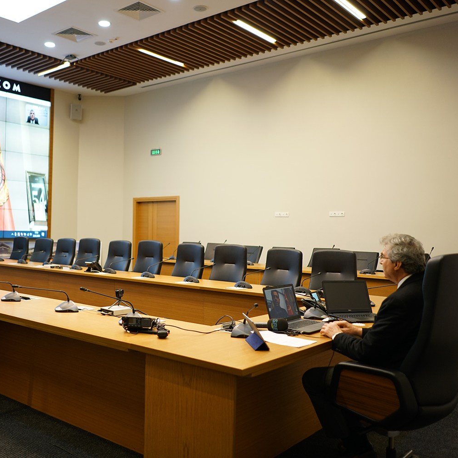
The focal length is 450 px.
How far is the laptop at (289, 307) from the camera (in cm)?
268.0
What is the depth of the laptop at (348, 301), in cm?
305.3
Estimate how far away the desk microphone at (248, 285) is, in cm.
421.1
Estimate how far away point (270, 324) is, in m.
2.44
